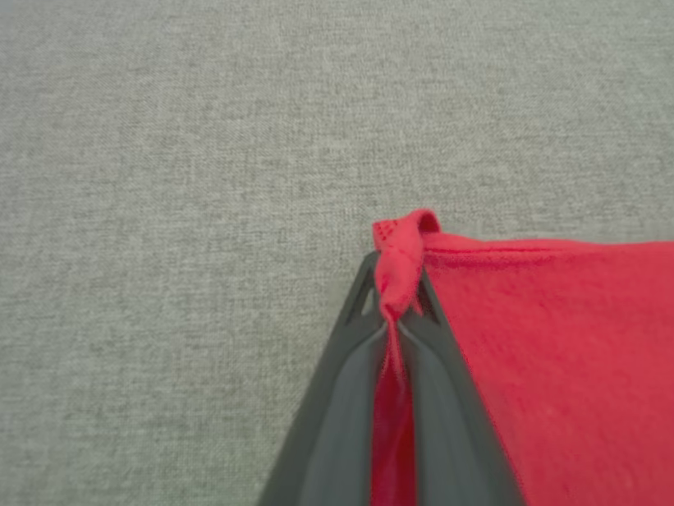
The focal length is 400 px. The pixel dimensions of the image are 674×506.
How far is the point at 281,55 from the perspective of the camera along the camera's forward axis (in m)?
0.147

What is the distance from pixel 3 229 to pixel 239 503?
0.342 feet

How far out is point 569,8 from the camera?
0.150m

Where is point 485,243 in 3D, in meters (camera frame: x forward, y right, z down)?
(0.109, 0.042, -0.003)

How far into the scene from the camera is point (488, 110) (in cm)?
12.9

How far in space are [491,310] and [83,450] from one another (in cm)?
10.5

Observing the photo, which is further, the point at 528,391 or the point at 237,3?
the point at 237,3

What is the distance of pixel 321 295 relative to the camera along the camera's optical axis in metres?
0.108

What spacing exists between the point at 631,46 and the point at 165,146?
0.173 metres

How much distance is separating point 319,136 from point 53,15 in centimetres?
13.3

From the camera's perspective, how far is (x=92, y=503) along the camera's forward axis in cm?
9.5

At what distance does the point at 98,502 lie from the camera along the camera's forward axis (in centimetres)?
9.5

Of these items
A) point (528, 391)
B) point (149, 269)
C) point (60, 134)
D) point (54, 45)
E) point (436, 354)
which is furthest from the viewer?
point (54, 45)

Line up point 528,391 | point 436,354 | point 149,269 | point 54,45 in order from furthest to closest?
point 54,45
point 149,269
point 528,391
point 436,354

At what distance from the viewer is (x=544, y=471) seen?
0.087 metres

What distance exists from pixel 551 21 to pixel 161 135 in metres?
0.151

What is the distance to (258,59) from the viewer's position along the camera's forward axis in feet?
0.479

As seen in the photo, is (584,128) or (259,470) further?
(584,128)

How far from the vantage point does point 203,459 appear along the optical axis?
0.316ft

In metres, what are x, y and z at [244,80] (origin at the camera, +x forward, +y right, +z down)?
(0.142, -0.032, -0.060)

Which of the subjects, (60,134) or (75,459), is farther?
(60,134)

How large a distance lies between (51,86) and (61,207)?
5.5cm

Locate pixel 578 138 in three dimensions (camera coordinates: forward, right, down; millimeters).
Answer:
(122, 78, -37)
